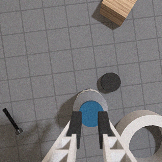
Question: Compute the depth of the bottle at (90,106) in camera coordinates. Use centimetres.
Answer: Somewhere near 20.8 cm.

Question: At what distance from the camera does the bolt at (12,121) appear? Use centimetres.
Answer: Around 33.2 cm.

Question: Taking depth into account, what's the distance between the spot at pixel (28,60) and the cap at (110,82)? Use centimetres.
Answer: Roughly 15.8 cm.

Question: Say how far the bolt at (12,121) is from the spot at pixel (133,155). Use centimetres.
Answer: 23.4 cm or so.

